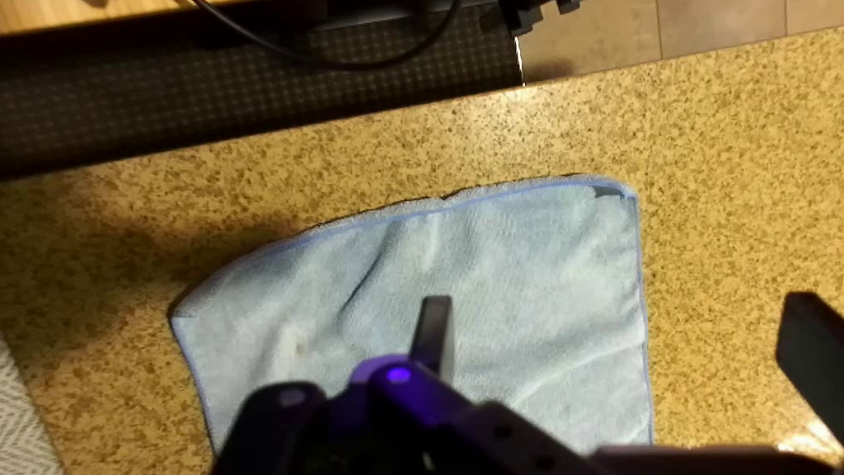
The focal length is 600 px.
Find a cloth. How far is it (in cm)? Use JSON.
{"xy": [519, 275], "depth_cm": 53.2}
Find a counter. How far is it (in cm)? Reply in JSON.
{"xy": [783, 169], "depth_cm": 58.4}
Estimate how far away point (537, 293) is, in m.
0.542
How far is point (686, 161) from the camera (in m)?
0.552
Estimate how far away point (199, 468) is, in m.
0.497
